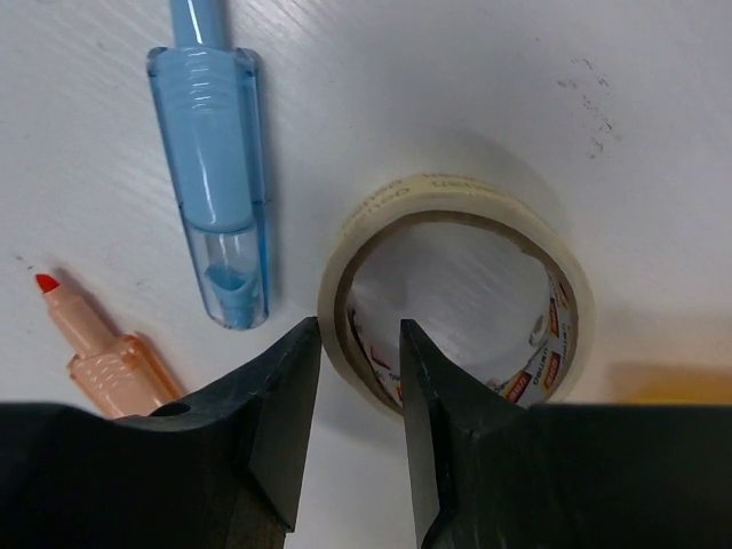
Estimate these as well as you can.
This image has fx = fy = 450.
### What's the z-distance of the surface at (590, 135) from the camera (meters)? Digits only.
0.130

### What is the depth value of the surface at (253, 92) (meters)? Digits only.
0.114

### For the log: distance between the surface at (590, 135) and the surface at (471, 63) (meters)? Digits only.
0.041

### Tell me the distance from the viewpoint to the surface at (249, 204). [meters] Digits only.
0.125

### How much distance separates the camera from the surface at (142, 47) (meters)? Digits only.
0.116

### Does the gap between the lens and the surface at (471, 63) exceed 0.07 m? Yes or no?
yes

